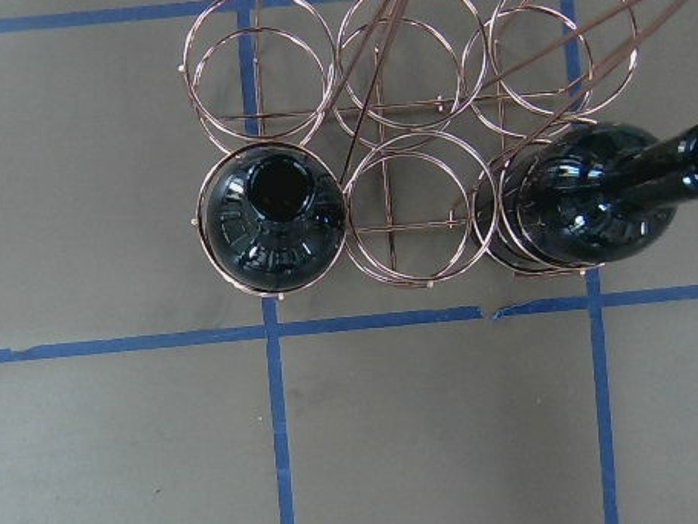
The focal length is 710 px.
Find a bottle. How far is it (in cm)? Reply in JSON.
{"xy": [599, 193], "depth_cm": 34.0}
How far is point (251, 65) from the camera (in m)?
0.51
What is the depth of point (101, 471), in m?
0.52
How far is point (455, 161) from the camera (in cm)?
51.6
